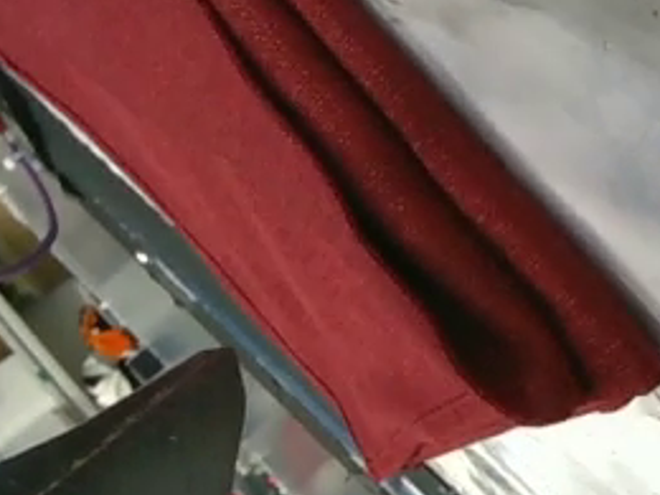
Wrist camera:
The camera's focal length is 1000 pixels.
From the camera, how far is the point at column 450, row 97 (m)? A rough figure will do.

0.16

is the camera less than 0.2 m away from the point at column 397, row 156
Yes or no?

yes

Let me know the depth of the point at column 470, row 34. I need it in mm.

140

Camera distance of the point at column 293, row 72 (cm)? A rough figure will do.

17

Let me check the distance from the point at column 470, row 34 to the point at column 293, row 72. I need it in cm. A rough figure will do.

4

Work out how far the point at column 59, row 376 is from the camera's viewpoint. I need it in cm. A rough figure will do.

245

